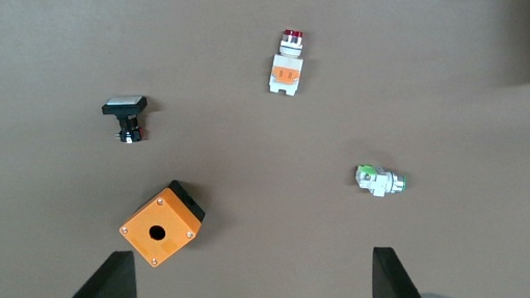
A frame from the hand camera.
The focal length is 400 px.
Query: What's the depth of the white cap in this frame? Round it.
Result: Estimated at 21 in.
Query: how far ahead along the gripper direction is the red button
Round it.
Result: 14 in or so.
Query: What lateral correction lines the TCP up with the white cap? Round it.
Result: 8 in to the left to line up with the white cap.
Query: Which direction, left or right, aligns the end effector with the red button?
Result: Hmm, right.
